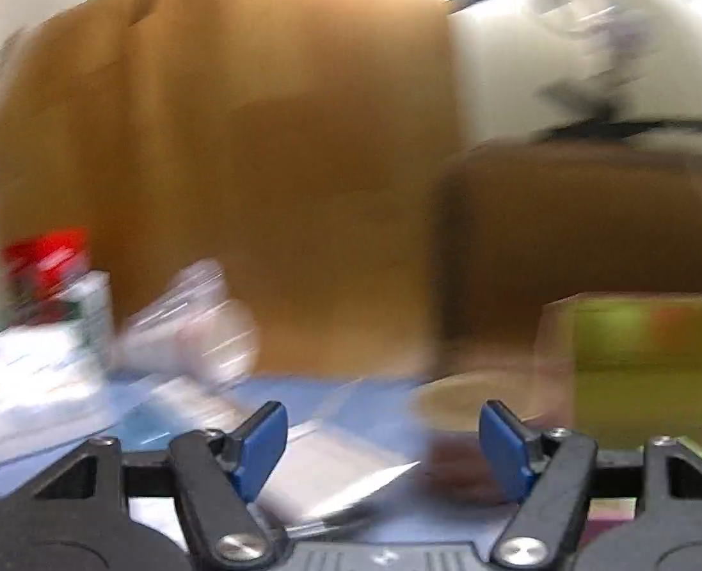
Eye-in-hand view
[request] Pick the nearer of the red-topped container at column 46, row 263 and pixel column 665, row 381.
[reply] Pixel column 665, row 381
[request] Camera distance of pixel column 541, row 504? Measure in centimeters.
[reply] 6.3 cm
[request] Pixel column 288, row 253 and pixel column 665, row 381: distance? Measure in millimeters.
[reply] 404 mm
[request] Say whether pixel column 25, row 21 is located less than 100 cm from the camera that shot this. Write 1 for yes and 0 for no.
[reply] 1
